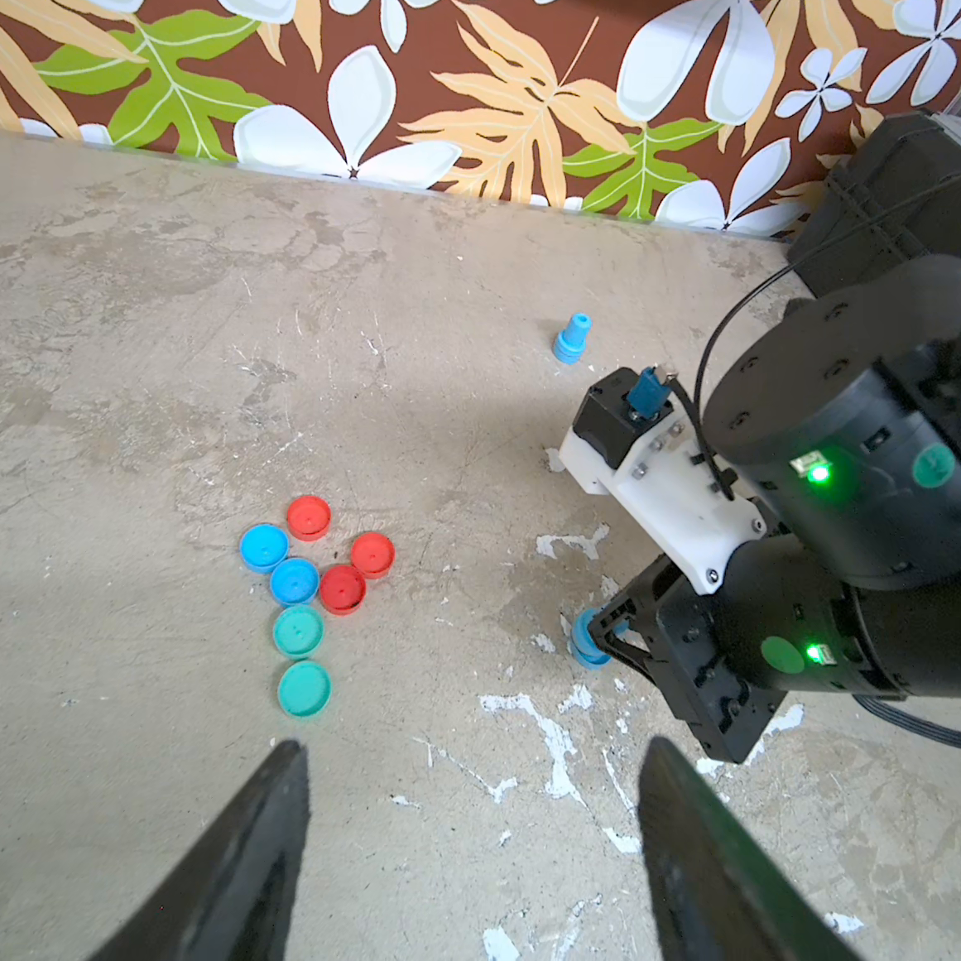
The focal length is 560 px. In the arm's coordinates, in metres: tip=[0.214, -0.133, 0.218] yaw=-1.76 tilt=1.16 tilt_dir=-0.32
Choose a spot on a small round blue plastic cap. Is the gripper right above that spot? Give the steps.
Small round blue plastic cap: at (296, 576)
Where the gripper would land: (355, 868)
Gap right in the image ~ -0.050 m
Gap up in the image ~ 0.128 m
Image right, in the arm's axes = (cos(yaw), sin(yaw)) = (cos(-1.76), sin(-1.76)) = (-0.188, -0.982)
Image up, in the arm's axes = (-sin(yaw), cos(yaw)) = (0.982, -0.188)
Move = gap right * image right + gap up * image up = -0.050 * (-0.188, -0.982) + 0.128 * (0.982, -0.188) = (0.135, 0.025) m
Goal = tip + move = (0.214, -0.133) + (0.135, 0.025) = (0.349, -0.108) m
Distance to move = sqrt(0.135**2 + 0.025**2) = 0.137 m
Lined up (within 0.02 m)? 0.137 >= 0.02, so no
